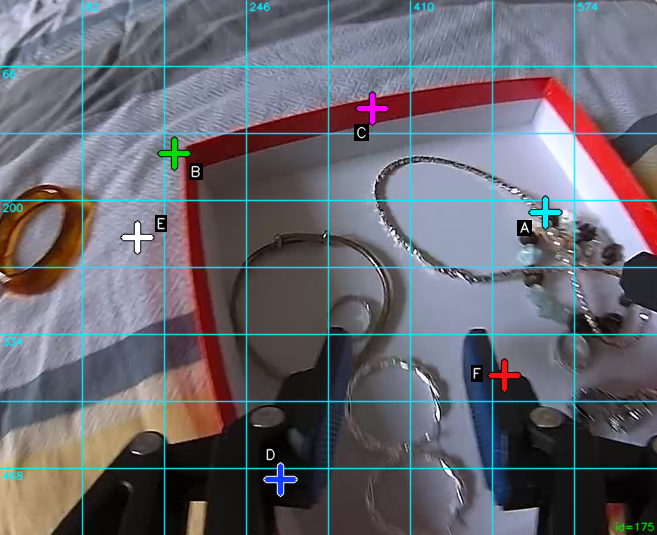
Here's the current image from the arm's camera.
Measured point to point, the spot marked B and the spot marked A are 214 mm apart.
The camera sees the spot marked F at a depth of 88 mm.
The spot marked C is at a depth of 185 mm.
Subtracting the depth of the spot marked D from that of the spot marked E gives 132 mm.
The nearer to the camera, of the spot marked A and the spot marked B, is the spot marked A.
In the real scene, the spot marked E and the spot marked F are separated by 186 mm, point to point.
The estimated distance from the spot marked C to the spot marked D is 167 mm.
